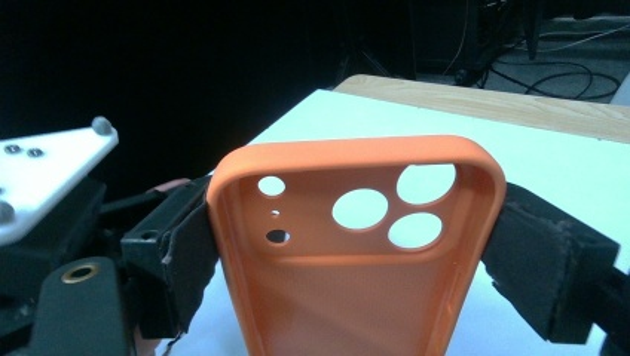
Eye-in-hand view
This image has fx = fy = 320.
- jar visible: no
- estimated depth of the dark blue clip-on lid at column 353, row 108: not in this picture
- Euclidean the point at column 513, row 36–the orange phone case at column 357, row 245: 79.7 in
